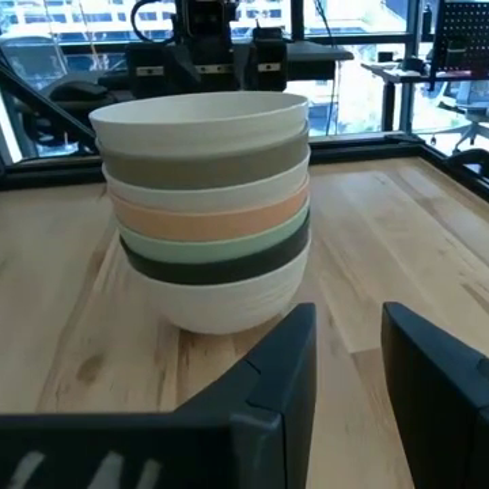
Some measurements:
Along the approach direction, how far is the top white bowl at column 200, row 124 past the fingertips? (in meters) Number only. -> 0.162
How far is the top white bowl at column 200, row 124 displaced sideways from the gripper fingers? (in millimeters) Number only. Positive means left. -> 75
